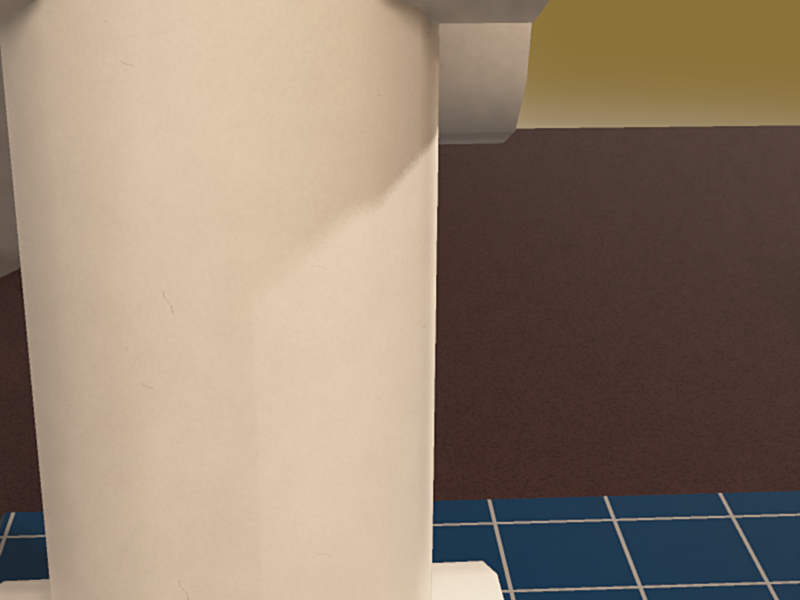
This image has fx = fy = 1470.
Input: The point at (729, 577) — depth, in centimeters?
Output: ~57.6 cm
Input: What is the distance between the camera and the point at (507, 55), in centimeters?
Output: ~38.7 cm
Input: So is the point at (361, 408) further from the camera than 60 cm, would you say? Reply YES or NO.
Output: NO
Input: What distance separates the point at (729, 577) from the point at (459, 102), in centimeters?
Output: ~26.6 cm
Input: Could you estimate how far the point at (360, 325) is from the camera, in centimeters?
Output: ~25.3 cm
Input: Along the optical axis, what's the offset from the point at (260, 351) to the point at (512, 159), in centimeters?
Output: ~412.6 cm
Input: Roughly how far is the point at (507, 55) from the point at (360, 325) in the actual scene, in centimeters?
Output: ~15.5 cm
